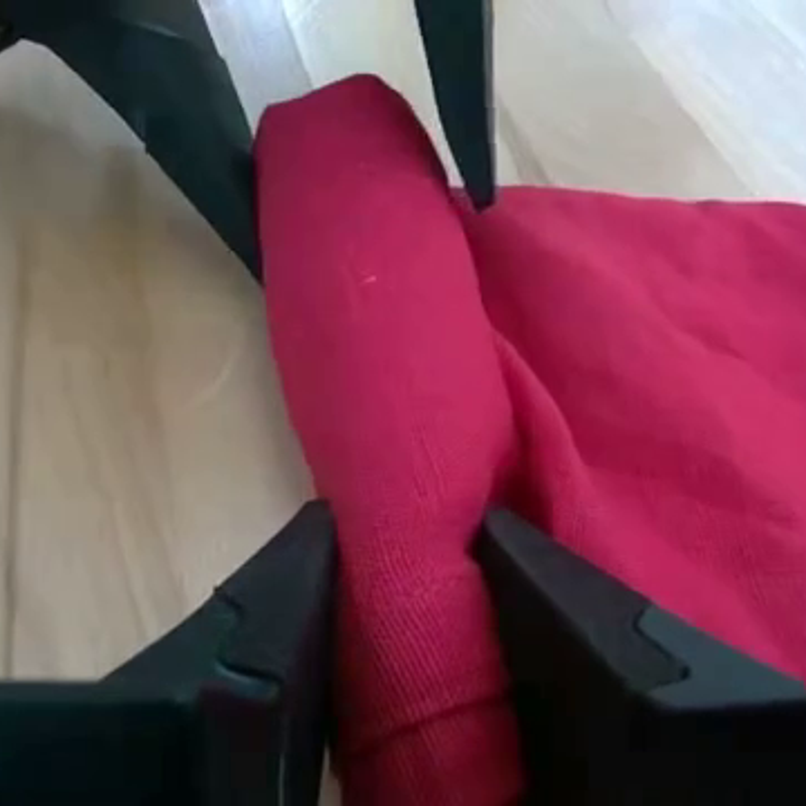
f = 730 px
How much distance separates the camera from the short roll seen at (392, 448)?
99 millimetres
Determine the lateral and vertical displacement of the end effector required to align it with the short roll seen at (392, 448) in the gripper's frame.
left: 4 millimetres, then up: 15 millimetres
